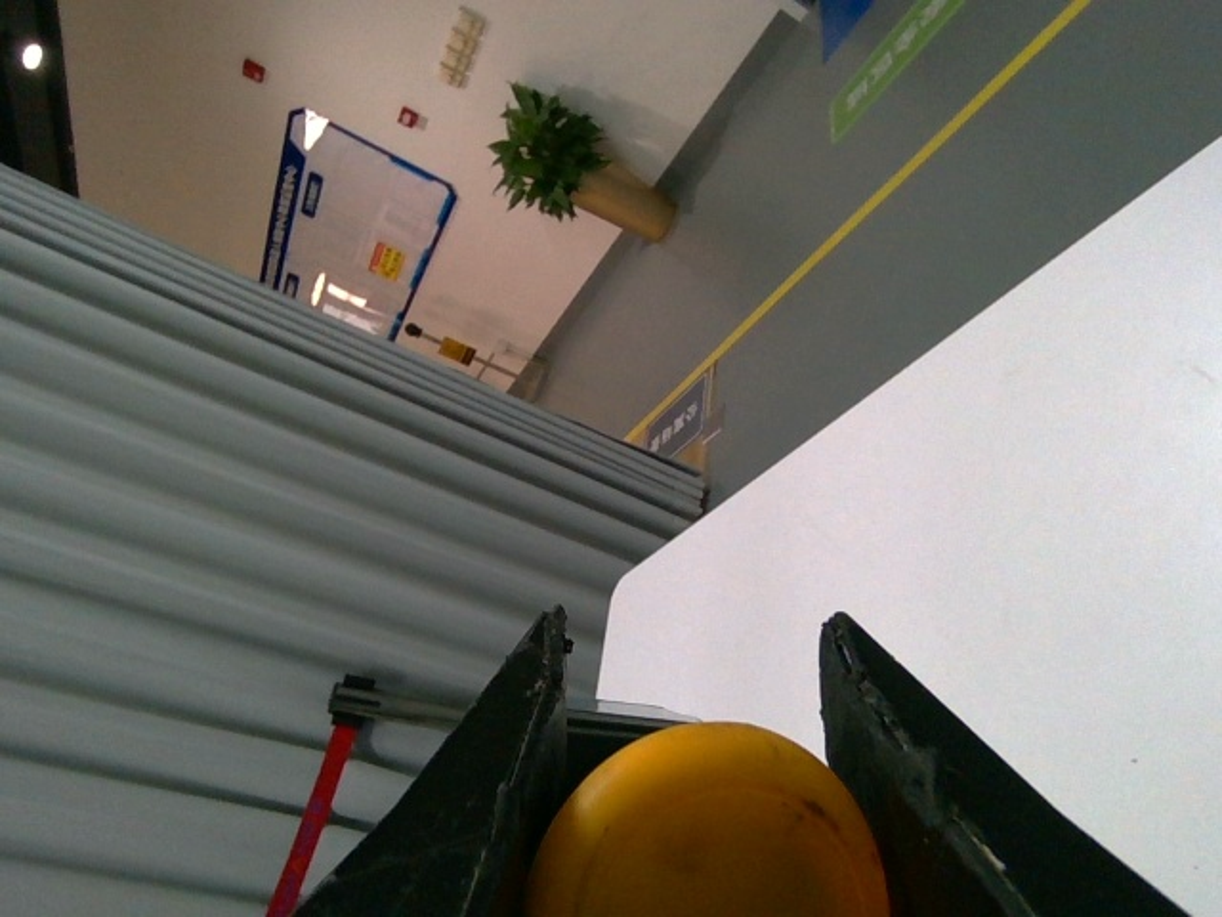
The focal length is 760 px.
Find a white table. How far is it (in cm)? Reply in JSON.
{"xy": [991, 499], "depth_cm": 42.8}
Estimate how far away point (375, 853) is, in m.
0.060
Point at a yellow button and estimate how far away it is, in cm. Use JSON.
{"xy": [711, 826], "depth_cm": 7.1}
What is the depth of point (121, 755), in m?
1.417
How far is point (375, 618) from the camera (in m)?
1.741
